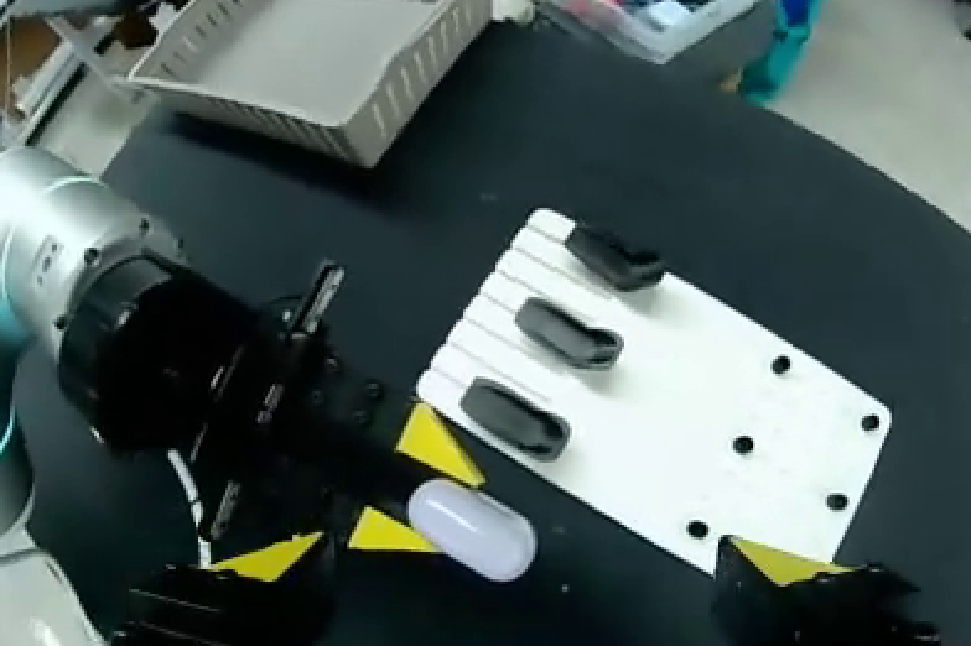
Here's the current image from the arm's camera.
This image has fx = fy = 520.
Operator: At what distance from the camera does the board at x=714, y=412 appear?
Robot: 32.0 cm
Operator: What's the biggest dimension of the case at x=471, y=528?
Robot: 5.0 cm
